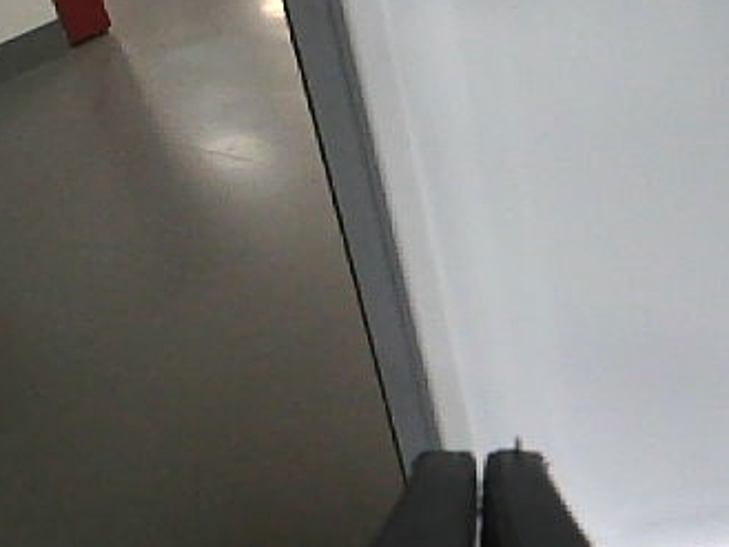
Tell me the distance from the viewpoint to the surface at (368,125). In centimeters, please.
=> 40.7 cm
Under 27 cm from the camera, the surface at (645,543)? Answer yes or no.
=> no
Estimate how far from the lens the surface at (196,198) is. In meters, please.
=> 2.625 m
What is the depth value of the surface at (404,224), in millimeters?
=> 426 mm
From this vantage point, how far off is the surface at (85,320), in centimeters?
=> 226.9 cm
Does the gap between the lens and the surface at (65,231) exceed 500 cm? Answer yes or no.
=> no
